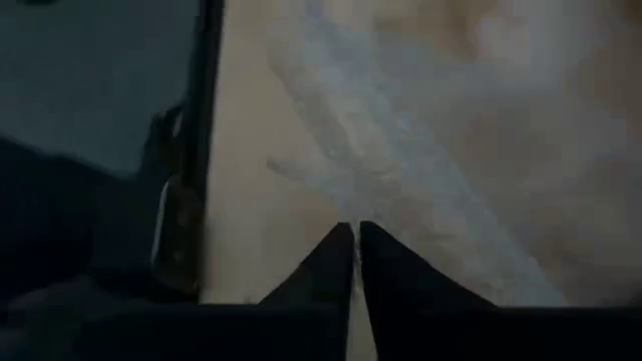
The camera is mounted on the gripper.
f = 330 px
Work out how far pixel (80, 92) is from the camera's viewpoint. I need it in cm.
23.3 cm
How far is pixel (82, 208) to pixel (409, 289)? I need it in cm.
20.0 cm
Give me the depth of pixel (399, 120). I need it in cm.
23.0 cm
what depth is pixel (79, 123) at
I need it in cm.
21.9 cm
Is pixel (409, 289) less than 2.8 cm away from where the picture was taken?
nope
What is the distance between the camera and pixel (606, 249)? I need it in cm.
19.2 cm
